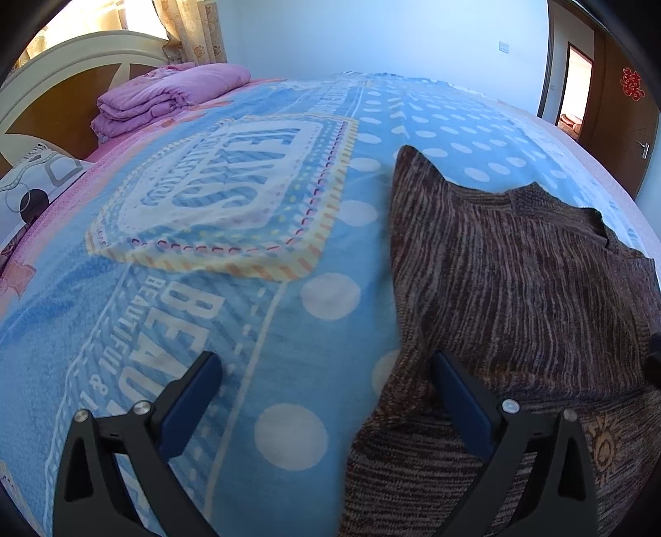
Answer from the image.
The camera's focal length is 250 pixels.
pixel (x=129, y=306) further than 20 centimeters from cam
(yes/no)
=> No
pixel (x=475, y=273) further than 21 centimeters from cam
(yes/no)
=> No
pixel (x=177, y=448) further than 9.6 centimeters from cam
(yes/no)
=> No
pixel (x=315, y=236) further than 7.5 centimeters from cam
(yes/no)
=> Yes
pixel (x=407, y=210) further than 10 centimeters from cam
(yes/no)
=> Yes
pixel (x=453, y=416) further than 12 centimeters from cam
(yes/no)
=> No
